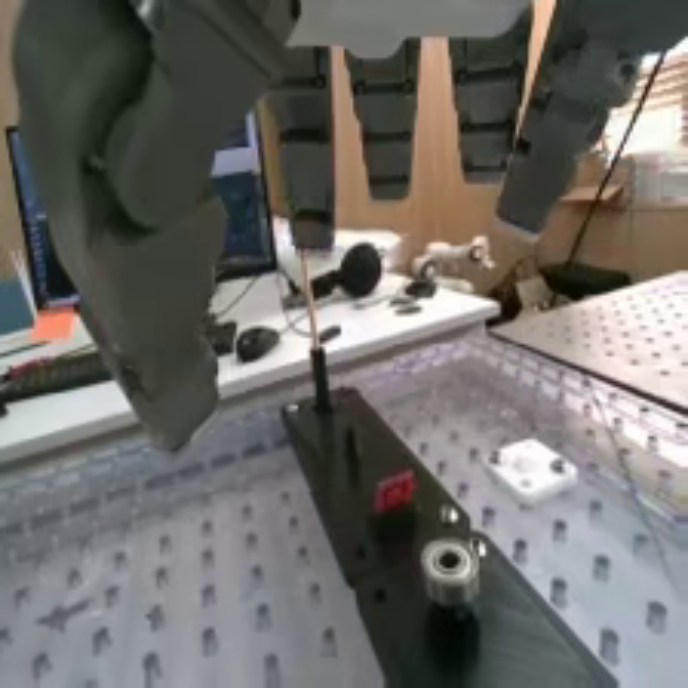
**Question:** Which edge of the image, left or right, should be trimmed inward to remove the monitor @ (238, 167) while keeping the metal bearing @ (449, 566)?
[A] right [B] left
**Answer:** B

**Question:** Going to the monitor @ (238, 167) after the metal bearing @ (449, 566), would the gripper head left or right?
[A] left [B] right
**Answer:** A

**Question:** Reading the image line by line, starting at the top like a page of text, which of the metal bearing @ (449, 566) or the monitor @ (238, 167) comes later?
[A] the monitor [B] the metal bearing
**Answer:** B

